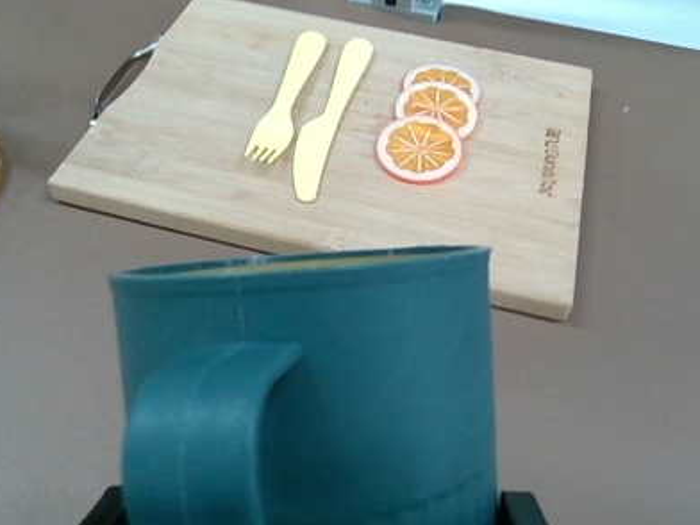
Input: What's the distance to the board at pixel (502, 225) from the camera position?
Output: Estimated at 42.5 cm.
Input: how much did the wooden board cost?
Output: i can't tell what the board cost from a photo.
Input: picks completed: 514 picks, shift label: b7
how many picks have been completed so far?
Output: 514 picks have been completed so far.
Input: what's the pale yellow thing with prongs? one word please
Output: fork
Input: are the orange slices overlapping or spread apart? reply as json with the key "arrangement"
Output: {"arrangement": "overlapping"}
